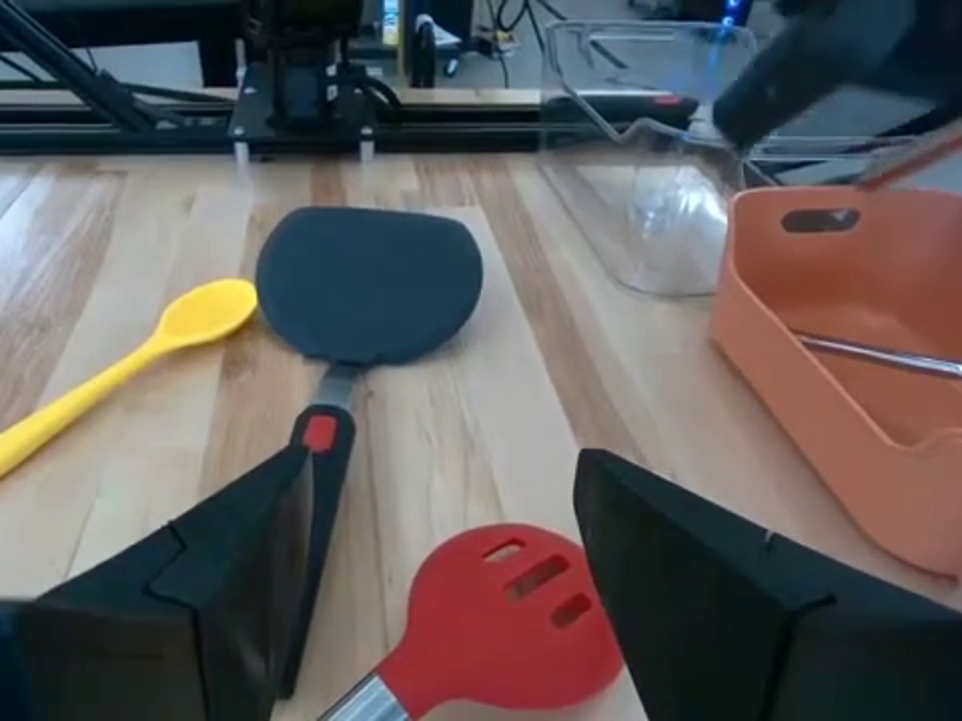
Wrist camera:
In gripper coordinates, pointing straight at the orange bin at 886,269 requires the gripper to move down.
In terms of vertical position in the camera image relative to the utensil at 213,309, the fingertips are further down.
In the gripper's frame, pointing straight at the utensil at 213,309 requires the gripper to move down.
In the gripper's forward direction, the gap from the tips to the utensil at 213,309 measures 260 mm.
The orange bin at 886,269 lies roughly 393 mm from the fingertips.
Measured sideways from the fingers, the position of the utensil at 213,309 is 108 mm left.
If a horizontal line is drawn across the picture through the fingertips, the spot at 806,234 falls above it.
